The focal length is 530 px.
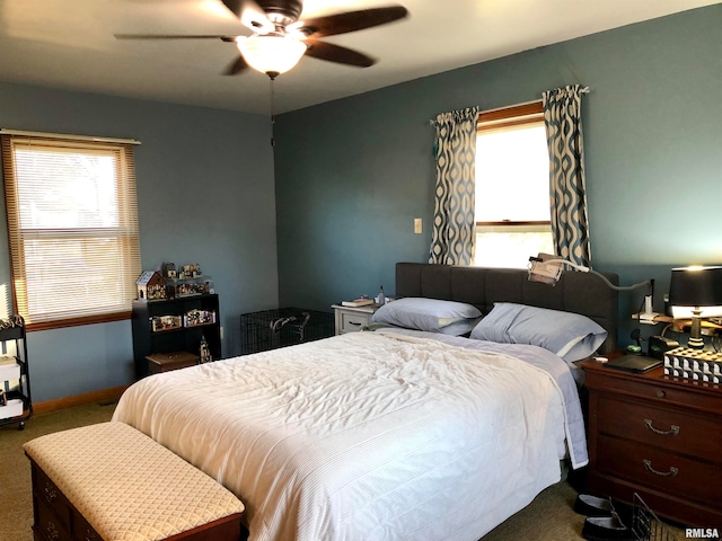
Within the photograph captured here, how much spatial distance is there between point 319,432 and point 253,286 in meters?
3.71

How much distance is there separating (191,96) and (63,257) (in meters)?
1.70

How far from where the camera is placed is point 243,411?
84.7 inches

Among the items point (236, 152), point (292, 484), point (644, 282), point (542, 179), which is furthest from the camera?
point (236, 152)

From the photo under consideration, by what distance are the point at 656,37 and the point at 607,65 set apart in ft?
0.91

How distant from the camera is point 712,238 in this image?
2824 millimetres

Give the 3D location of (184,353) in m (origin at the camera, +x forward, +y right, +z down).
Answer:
(4.70, -1.56, 0.73)

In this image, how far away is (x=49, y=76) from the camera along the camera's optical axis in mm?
3842

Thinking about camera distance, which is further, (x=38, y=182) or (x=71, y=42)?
(x=38, y=182)

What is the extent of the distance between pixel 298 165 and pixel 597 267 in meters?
3.08

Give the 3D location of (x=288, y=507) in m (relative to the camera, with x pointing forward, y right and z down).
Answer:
(1.71, -0.23, 0.76)

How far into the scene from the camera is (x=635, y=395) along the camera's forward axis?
8.41 ft

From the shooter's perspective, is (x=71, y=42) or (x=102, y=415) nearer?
(x=71, y=42)

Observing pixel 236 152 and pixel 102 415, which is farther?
pixel 236 152

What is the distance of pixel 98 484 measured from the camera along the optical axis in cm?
189

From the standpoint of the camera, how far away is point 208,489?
6.01ft

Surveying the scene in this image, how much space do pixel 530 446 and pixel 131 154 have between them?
12.9ft

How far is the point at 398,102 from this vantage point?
4.31 metres

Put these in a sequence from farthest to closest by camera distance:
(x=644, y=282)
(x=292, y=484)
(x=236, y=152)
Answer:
(x=236, y=152)
(x=644, y=282)
(x=292, y=484)

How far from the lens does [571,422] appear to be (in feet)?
8.88

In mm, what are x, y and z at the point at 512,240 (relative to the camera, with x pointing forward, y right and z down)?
(3740, 1064, -210)

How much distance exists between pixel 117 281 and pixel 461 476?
3626 millimetres

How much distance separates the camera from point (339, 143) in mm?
4871
